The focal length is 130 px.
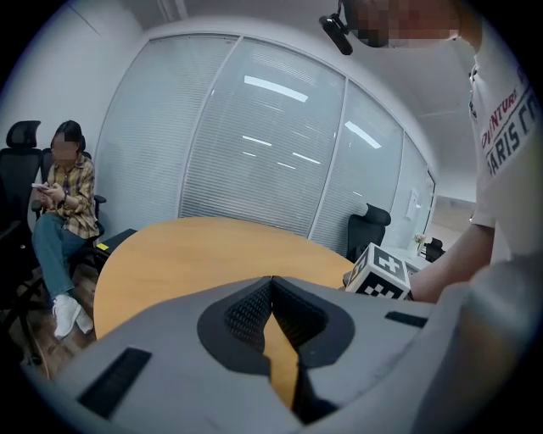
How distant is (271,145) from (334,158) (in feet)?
1.789

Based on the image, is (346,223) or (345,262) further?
(346,223)

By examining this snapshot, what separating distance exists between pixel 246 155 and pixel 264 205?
1.260 feet

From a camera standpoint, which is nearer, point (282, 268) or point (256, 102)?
point (282, 268)

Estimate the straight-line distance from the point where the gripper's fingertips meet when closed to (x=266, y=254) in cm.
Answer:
42.1

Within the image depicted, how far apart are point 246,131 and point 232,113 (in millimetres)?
182

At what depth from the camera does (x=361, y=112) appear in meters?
0.914

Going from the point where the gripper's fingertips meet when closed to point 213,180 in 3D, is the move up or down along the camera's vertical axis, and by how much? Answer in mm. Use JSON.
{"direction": "up", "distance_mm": 302}

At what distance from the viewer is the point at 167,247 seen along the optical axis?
33.8 cm

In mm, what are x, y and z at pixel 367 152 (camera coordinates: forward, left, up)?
(1018, -946, 628)

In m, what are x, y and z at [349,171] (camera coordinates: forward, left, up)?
(1.019, -0.692, 0.395)

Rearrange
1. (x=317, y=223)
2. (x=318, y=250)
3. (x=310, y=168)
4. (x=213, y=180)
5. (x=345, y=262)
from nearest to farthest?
(x=345, y=262) → (x=318, y=250) → (x=213, y=180) → (x=310, y=168) → (x=317, y=223)

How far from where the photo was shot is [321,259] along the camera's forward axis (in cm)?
60.8

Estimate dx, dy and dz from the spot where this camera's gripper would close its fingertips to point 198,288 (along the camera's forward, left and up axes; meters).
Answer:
(0.132, 0.173, -0.112)

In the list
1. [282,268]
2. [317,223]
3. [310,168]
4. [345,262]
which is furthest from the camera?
[317,223]

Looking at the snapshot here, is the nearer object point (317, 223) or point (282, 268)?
point (282, 268)

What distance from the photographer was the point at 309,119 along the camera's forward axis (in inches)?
33.82

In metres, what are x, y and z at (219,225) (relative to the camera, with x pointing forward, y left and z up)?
(0.686, 0.296, -0.059)

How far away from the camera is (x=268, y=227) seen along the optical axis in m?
0.945

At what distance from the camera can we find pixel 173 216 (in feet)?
2.678

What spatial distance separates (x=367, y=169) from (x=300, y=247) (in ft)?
3.530

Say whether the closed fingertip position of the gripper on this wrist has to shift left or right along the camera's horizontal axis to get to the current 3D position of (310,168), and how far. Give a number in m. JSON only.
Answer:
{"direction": "right", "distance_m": 0.298}

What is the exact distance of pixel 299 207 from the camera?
3.303 ft

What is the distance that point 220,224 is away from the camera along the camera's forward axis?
0.725m

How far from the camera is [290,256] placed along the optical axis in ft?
1.830

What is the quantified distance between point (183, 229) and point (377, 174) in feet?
5.603

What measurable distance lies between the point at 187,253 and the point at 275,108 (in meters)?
1.062
